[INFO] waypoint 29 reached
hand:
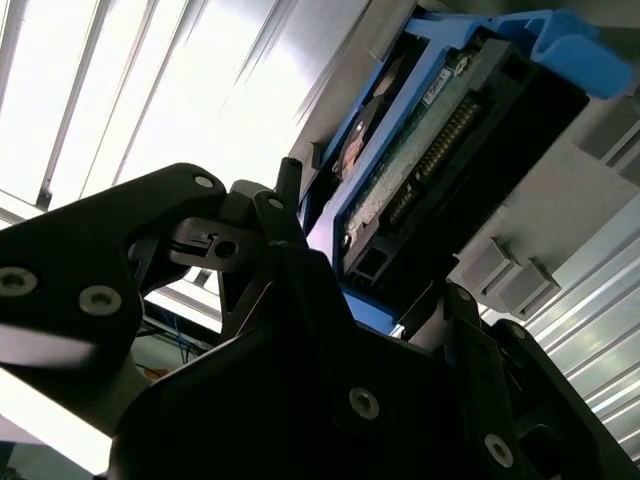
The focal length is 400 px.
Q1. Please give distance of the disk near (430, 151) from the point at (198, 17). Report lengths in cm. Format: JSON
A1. {"estimate_cm": 17.8}

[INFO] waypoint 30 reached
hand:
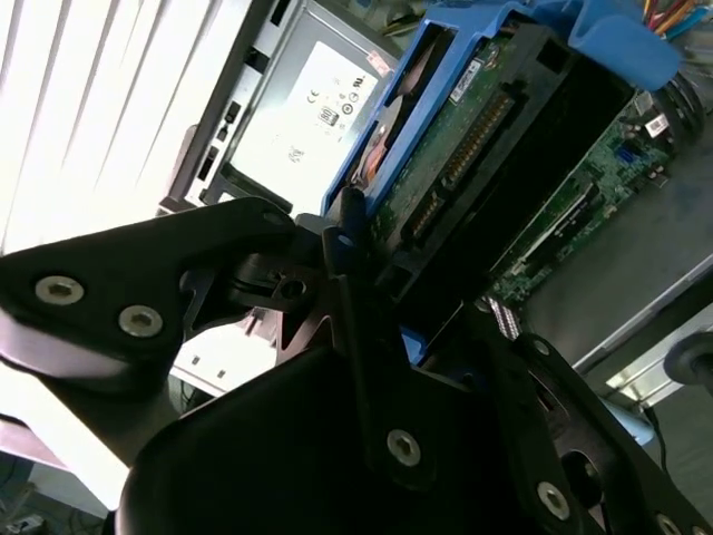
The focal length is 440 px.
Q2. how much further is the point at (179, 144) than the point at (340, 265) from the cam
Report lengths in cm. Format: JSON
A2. {"estimate_cm": 35.7}

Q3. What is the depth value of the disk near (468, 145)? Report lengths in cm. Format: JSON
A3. {"estimate_cm": 11.1}

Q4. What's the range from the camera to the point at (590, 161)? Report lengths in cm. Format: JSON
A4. {"estimate_cm": 41.5}

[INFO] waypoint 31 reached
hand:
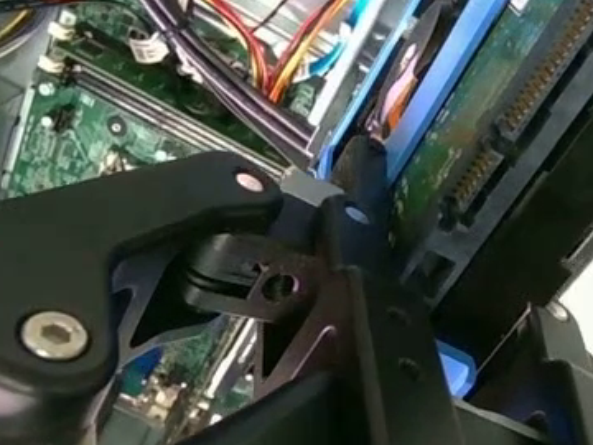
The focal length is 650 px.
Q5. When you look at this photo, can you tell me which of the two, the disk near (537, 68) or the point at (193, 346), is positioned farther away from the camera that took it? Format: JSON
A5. {"estimate": "point at (193, 346)"}

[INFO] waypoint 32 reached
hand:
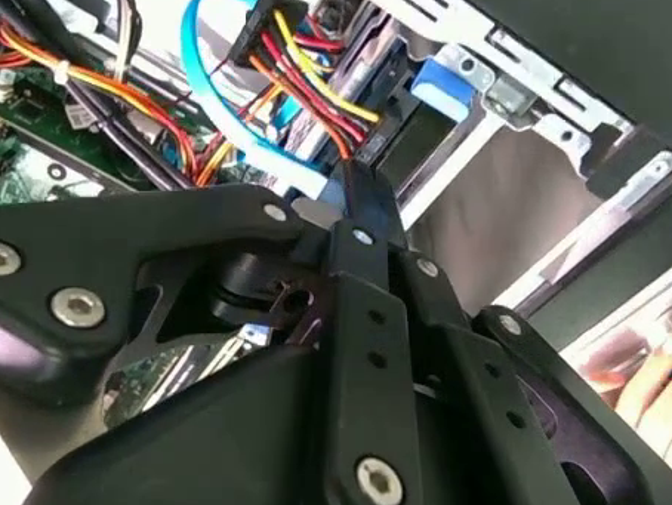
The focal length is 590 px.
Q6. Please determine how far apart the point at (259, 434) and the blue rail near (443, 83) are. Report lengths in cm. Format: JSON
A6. {"estimate_cm": 11.6}

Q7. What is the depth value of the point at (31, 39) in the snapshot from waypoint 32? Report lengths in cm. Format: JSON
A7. {"estimate_cm": 22.0}

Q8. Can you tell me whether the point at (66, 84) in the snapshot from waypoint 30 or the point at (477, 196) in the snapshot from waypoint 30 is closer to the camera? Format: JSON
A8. {"estimate": "point at (477, 196) in the snapshot from waypoint 30"}

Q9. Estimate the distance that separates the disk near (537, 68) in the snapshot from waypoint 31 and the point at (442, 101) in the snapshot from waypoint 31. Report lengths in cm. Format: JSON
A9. {"estimate_cm": 3.3}

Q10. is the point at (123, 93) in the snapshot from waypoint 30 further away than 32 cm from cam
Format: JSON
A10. {"estimate": true}

